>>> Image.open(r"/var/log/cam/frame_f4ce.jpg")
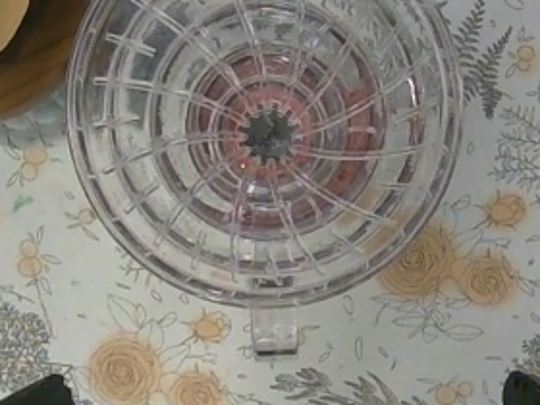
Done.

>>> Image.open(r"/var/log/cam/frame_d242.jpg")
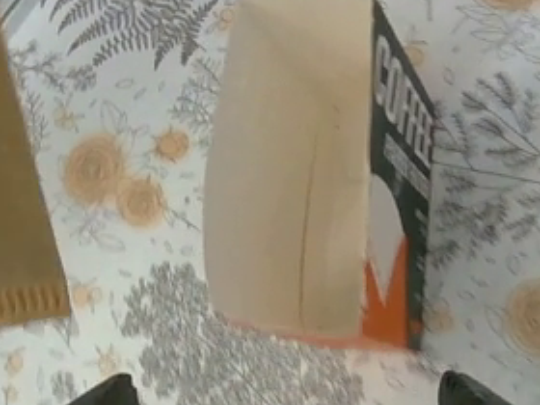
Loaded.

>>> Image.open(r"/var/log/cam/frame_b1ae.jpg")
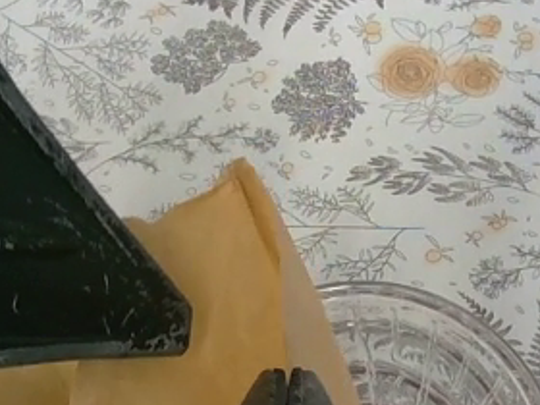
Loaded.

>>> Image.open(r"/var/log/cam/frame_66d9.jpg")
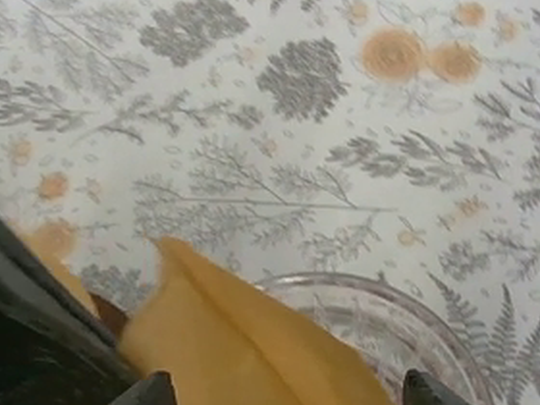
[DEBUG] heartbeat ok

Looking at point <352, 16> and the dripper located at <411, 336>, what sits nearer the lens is the dripper located at <411, 336>.
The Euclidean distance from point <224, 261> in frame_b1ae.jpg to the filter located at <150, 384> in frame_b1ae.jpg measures 34 mm.
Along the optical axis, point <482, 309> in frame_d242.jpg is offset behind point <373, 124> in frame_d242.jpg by 93 mm.
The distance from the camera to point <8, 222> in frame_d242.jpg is 114 mm.
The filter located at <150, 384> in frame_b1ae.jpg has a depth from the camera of 170 mm.
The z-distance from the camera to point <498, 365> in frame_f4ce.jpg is 408 mm.
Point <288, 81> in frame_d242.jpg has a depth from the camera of 293 mm.
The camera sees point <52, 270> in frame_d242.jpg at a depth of 126 mm.
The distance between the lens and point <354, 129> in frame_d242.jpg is 276 mm.
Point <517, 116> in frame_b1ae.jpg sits 463 mm from the camera.
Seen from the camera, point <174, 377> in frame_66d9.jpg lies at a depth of 188 mm.
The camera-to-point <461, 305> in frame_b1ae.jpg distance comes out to 413 mm.
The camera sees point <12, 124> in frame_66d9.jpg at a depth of 533 mm.
